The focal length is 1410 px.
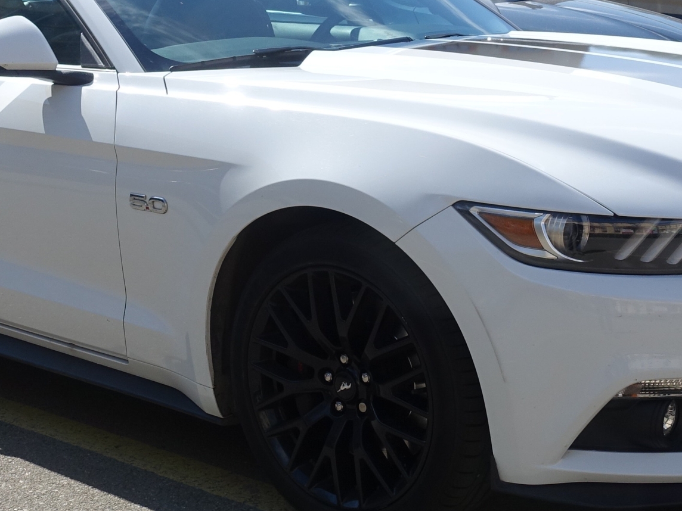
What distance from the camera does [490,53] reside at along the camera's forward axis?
12.6ft

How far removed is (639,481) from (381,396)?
0.60m

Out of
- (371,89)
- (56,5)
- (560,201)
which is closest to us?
(560,201)

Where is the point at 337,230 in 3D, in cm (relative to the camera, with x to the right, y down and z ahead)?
(-1, -6, 317)

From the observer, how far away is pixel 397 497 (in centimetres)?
318

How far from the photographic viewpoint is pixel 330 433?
3308 millimetres

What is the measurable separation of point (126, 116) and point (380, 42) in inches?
33.6

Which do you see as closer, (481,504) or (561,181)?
(561,181)

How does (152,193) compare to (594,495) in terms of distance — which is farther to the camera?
(152,193)

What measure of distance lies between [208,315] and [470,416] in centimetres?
79

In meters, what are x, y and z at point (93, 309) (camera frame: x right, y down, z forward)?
(-0.66, 0.14, 3.74)

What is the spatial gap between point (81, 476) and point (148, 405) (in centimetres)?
65

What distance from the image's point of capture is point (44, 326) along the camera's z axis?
3932mm

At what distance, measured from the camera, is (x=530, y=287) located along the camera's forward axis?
2.84 meters

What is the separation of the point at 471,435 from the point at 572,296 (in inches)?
15.8

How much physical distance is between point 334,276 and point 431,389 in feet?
1.17

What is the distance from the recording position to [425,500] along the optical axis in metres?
3.12

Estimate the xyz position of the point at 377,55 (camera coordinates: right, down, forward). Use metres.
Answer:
(0.10, -0.54, 3.77)

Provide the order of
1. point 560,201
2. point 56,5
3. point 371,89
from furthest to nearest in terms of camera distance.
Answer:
point 56,5 → point 371,89 → point 560,201

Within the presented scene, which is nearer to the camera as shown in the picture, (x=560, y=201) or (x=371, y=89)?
(x=560, y=201)

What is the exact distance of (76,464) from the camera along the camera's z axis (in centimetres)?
395

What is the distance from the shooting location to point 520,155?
9.63ft

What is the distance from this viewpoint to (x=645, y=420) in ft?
9.47
